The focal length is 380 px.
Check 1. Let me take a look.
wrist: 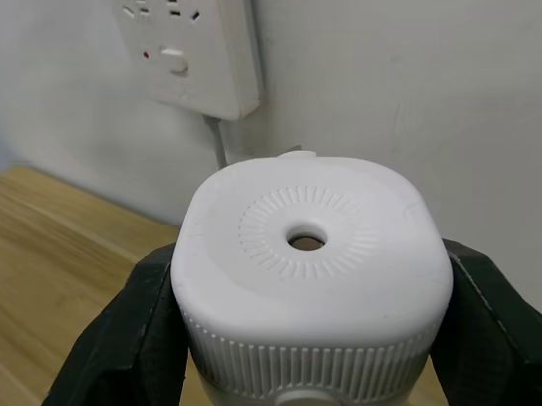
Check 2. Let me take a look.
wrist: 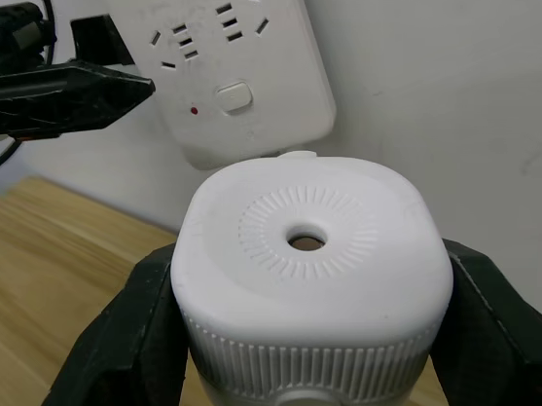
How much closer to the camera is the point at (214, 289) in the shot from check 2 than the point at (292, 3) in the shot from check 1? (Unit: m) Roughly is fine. 0.12
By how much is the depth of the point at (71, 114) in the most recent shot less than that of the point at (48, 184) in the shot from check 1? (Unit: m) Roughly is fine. 0.36
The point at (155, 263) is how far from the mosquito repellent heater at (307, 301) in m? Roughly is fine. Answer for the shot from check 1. 0.04
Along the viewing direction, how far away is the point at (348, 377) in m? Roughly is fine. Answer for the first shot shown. 0.07
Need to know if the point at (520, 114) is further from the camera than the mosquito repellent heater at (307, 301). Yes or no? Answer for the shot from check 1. Yes
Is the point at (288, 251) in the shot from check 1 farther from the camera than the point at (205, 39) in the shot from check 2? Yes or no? No
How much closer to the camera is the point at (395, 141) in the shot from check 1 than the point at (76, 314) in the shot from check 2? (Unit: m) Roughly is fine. 0.17
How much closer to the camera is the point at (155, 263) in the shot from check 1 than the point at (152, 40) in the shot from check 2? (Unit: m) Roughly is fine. 0.10
